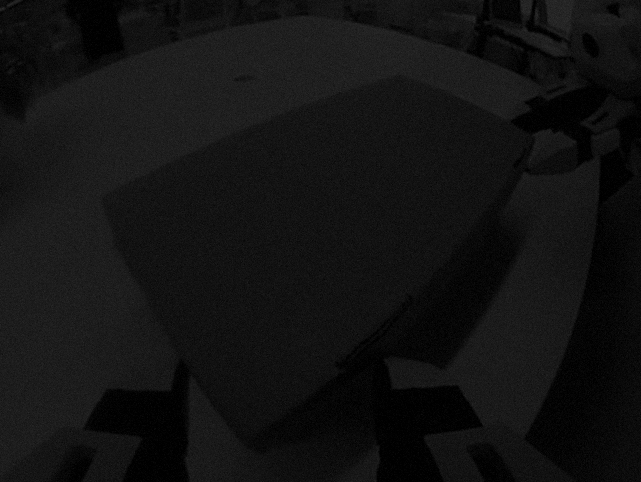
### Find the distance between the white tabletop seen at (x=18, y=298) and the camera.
Close to 19 cm.

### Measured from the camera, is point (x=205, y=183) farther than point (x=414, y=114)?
Nope

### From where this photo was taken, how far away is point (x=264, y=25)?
About 91 cm from the camera.

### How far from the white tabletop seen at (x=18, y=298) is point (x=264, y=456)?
I get 26 cm.

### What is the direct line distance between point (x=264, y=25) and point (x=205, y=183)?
It's about 106 cm.

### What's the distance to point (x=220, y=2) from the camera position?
203 cm.

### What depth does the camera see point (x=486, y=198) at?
Roughly 15 cm from the viewpoint.

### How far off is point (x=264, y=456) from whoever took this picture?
That's 15 cm.

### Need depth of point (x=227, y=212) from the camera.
I'd say 14 cm.

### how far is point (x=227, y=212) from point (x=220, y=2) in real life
Approximately 288 cm.

